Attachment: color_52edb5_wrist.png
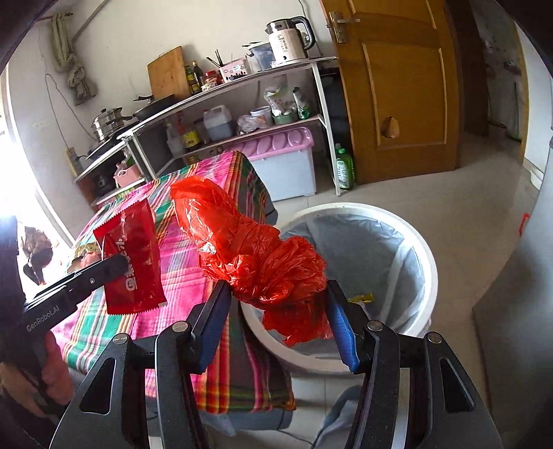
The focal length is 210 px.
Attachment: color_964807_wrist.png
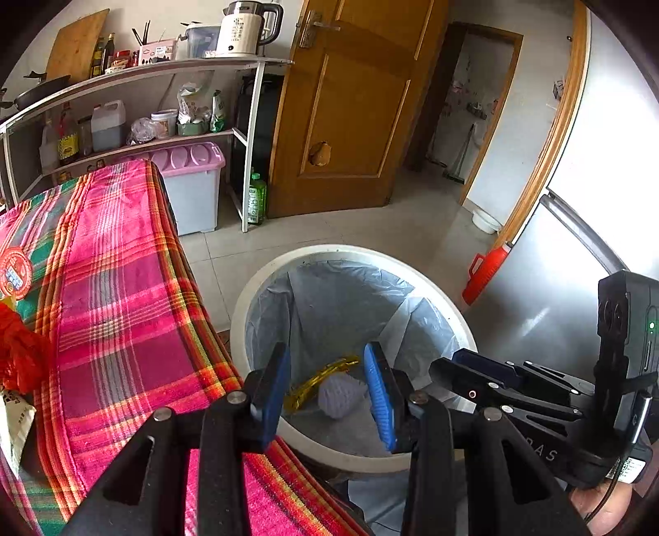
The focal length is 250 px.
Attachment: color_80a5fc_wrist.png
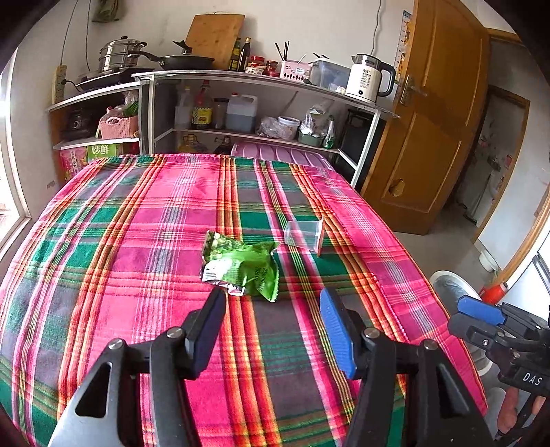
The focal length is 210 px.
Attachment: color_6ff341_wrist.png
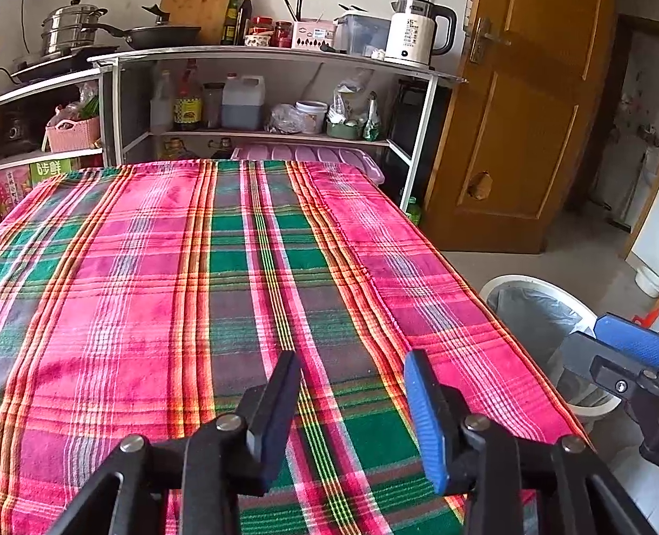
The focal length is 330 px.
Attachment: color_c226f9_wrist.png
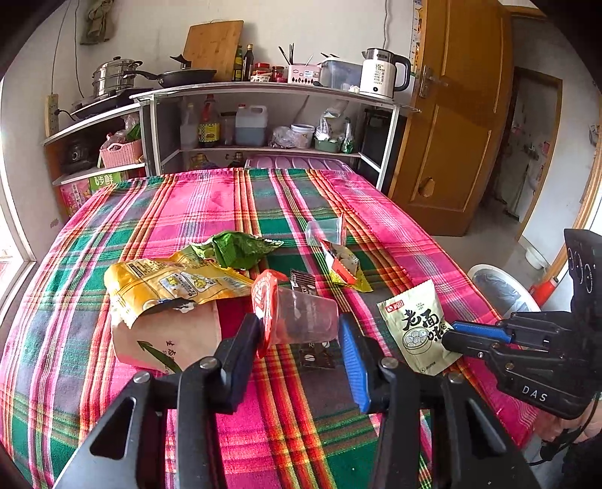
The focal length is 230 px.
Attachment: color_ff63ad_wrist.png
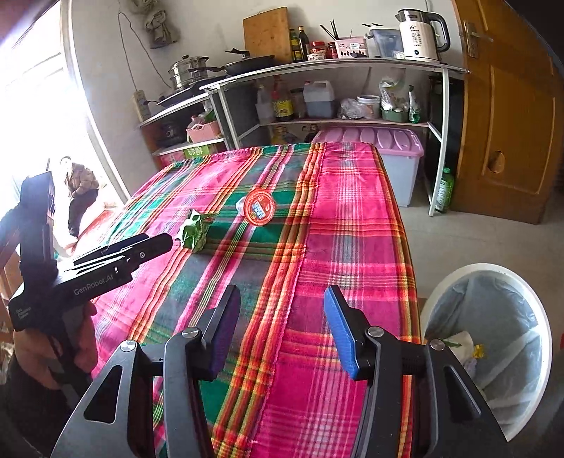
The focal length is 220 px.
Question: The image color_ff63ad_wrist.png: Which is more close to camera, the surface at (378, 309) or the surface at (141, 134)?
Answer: surface at (378, 309)

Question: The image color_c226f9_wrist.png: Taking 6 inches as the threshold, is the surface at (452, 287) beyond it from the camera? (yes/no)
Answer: Yes.

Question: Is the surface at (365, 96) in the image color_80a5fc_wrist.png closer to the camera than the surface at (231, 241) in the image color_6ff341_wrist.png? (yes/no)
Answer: No.

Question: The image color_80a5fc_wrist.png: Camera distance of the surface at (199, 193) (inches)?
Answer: 11.5

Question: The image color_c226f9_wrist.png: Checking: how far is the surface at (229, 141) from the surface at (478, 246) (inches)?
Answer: 71.3

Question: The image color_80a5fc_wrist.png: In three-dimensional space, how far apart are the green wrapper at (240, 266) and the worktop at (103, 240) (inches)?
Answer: 6.6

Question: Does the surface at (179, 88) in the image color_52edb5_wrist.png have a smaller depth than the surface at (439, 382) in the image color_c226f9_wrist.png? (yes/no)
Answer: No.

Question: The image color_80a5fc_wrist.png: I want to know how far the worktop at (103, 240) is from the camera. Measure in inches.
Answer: 7.3

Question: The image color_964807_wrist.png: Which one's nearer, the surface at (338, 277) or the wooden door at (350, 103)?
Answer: surface at (338, 277)

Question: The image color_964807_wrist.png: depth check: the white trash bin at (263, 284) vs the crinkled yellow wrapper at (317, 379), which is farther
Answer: crinkled yellow wrapper

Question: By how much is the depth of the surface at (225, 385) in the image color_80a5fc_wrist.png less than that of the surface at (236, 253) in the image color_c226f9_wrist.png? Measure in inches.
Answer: 3.3

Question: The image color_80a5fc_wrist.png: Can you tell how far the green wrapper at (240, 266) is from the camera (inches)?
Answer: 6.9

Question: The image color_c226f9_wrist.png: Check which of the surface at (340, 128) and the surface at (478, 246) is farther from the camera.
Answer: surface at (478, 246)

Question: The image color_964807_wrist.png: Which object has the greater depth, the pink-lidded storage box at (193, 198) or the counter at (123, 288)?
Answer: pink-lidded storage box

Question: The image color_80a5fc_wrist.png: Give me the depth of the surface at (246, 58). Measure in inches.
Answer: 33.5

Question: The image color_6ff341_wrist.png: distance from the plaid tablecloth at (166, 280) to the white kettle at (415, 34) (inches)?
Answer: 37.9

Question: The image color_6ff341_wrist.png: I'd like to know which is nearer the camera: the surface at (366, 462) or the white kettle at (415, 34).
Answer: surface at (366, 462)

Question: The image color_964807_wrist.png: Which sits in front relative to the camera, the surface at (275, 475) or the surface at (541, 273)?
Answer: surface at (275, 475)

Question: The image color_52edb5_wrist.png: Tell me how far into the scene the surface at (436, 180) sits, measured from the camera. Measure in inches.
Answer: 39.5

